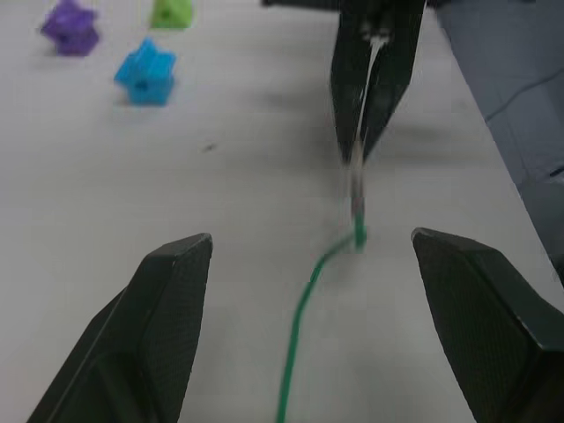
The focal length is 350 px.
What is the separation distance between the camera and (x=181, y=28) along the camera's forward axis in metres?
0.297

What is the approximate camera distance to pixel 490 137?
0.664 feet

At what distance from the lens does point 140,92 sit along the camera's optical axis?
0.712 feet

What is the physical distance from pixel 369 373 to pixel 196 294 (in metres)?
0.075

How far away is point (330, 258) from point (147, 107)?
16.4 centimetres

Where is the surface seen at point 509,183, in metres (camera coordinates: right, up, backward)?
(0.119, 0.014, -0.181)

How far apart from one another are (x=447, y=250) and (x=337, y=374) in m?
0.070

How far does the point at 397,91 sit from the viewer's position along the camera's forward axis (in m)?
0.146

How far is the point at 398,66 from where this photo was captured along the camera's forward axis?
0.146 meters

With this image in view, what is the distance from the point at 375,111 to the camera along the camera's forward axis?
0.483 ft

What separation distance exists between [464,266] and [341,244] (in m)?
0.086

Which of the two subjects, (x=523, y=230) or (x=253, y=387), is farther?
(x=523, y=230)

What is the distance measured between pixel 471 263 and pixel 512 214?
123 mm

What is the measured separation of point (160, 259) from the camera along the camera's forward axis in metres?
0.074

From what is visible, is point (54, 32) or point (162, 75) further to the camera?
point (54, 32)

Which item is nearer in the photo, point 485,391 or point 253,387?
point 485,391

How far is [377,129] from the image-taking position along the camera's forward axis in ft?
0.484

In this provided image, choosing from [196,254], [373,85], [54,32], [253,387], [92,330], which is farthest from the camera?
[54,32]

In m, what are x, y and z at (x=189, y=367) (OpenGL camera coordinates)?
(-0.021, -0.035, -0.077)

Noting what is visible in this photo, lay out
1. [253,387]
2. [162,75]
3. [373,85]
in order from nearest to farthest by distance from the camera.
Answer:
[253,387] < [373,85] < [162,75]

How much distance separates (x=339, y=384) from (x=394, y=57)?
13.2 centimetres

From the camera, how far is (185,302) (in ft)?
0.252

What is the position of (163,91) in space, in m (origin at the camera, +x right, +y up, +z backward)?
(-0.075, 0.075, -0.217)
